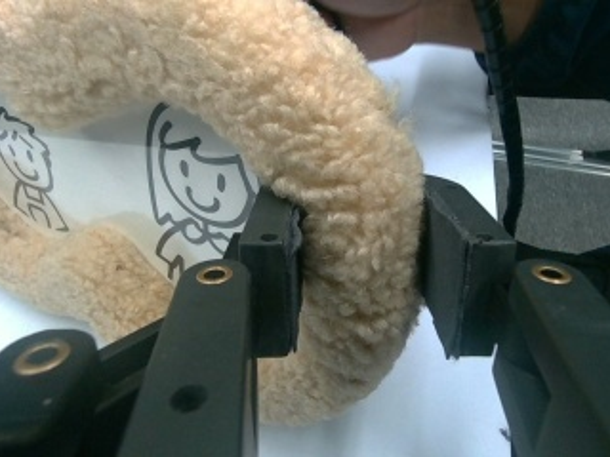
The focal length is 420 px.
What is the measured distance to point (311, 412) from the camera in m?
0.126

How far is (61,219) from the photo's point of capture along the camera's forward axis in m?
0.174

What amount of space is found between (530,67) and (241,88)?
0.674 feet

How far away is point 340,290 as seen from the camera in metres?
0.100

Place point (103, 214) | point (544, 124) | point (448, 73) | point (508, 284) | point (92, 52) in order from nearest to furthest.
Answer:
1. point (508, 284)
2. point (92, 52)
3. point (103, 214)
4. point (448, 73)
5. point (544, 124)

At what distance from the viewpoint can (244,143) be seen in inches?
3.85

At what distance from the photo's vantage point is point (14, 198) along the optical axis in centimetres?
17.8

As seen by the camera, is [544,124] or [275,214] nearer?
[275,214]

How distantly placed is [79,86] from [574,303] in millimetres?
129

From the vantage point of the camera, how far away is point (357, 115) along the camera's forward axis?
93 millimetres

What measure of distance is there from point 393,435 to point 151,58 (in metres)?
0.134

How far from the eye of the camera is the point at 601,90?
23.6cm

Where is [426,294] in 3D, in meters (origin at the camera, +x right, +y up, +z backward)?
(0.031, -0.017, -0.102)

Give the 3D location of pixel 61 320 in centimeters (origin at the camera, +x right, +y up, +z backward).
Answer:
(-10.1, -3.9, -17.9)

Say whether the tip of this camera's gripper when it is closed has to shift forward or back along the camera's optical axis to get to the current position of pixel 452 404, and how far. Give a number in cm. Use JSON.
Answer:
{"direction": "forward", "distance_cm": 3.6}

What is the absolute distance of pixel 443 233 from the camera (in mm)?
90

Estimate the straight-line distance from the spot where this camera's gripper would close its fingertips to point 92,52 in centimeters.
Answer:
7.6

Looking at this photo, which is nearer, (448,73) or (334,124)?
(334,124)

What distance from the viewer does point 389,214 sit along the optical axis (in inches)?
3.75

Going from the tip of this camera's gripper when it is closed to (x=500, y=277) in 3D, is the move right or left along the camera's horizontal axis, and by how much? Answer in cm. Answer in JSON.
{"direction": "right", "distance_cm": 2.7}

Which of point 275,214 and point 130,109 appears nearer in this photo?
point 275,214

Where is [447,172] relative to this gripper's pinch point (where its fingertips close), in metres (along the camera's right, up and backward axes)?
(0.068, 0.027, -0.119)

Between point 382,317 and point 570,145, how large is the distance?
4.741 feet

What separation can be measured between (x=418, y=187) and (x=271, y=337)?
0.049 meters

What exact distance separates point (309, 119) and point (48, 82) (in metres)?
0.080

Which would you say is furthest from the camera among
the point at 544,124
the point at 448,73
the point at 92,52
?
the point at 544,124

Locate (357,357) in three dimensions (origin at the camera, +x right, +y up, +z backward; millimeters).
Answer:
(14, -34, -107)
